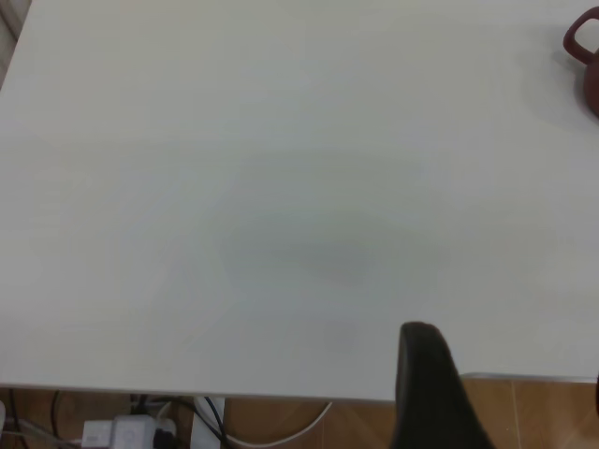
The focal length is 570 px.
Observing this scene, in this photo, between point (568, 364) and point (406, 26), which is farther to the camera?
point (406, 26)

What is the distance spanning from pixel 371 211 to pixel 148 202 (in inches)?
7.95

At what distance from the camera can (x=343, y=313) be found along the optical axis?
47.9cm

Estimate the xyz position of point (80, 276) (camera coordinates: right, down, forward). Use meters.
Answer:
(-0.191, 0.038, 0.491)

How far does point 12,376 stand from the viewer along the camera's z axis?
1.495ft

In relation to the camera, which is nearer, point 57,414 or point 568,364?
point 568,364

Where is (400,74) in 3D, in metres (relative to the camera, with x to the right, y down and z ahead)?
(0.096, -0.160, 0.585)

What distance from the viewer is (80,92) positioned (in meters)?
0.572

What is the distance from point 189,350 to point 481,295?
0.810ft

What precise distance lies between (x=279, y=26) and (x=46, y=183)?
28.4cm

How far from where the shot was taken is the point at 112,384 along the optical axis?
17.87 inches

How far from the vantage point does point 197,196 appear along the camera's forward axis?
1.719 feet

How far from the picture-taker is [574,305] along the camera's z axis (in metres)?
0.484

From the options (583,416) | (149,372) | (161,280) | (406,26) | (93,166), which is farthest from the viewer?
(583,416)

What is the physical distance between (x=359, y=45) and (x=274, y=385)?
35.8cm

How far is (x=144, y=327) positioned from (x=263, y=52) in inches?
11.98

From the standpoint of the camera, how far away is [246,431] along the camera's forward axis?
1.188m

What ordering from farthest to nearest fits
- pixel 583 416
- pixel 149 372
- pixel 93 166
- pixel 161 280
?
pixel 583 416
pixel 93 166
pixel 161 280
pixel 149 372

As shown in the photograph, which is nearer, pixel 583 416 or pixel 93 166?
pixel 93 166

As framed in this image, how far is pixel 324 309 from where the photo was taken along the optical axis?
480 millimetres

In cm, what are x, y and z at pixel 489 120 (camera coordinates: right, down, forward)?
(17.8, -10.8, 56.1)

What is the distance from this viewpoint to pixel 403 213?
1.700 ft
